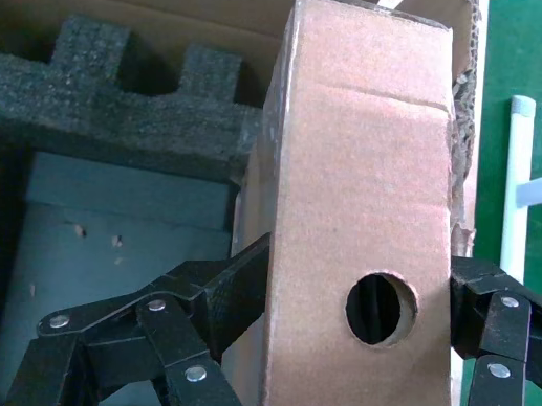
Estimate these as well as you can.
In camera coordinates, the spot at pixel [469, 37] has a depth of 18.1 cm.
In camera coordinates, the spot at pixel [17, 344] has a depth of 37.8 cm.
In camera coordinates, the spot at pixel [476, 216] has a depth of 117.1 cm.
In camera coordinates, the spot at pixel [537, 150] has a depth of 120.0 cm.
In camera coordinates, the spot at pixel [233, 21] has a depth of 32.3 cm.
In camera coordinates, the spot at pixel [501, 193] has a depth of 117.9 cm.
